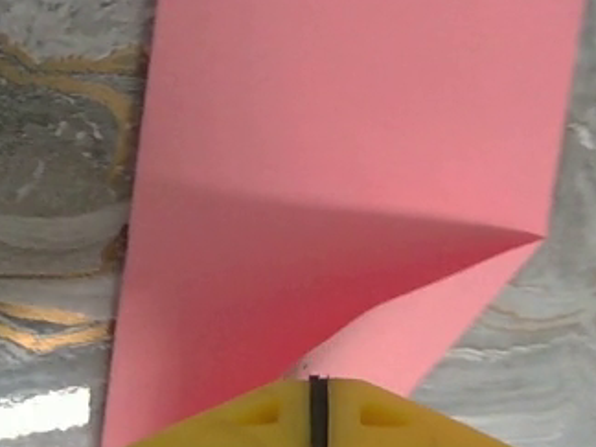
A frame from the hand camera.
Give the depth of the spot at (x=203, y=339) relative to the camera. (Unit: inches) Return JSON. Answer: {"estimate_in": 5.0}
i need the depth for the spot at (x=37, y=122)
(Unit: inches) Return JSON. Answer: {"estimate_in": 4.1}
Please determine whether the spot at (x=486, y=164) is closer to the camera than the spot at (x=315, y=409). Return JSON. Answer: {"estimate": false}
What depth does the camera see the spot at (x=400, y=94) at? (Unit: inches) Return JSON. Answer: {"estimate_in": 5.3}
